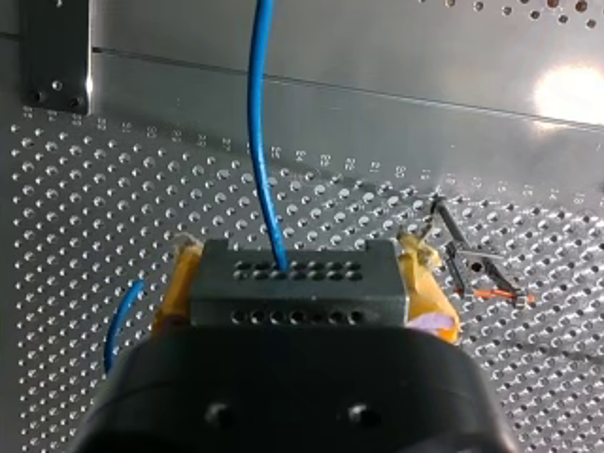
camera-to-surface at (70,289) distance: 50.3 centimetres
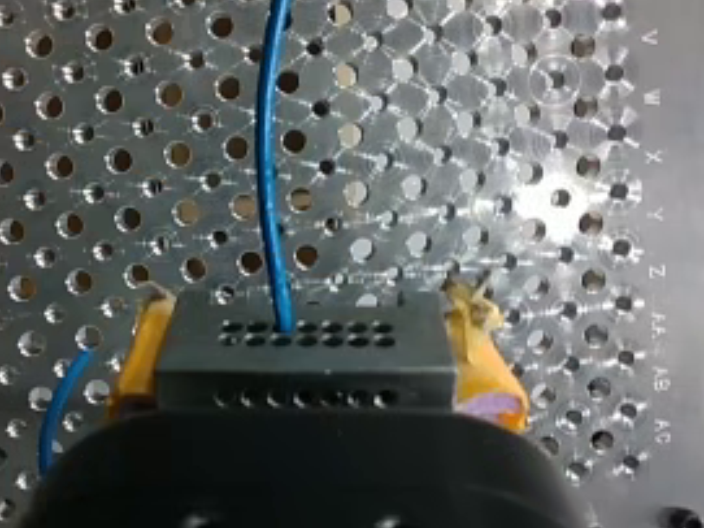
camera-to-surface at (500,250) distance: 28.0 centimetres
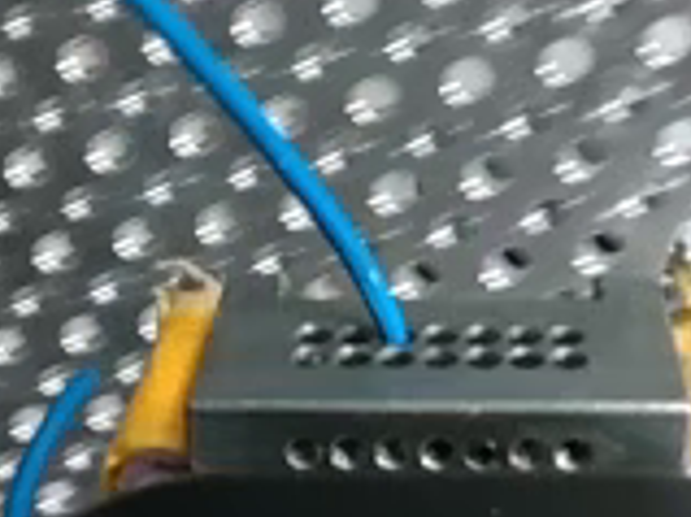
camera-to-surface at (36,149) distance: 29.1 centimetres
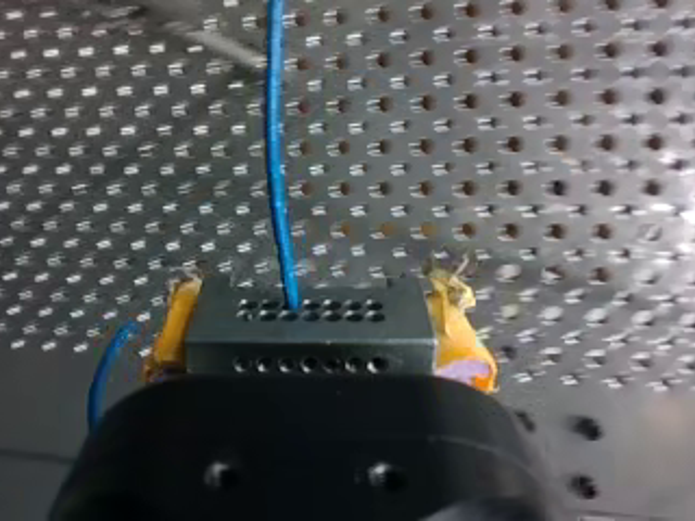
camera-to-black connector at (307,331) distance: 10.5 centimetres
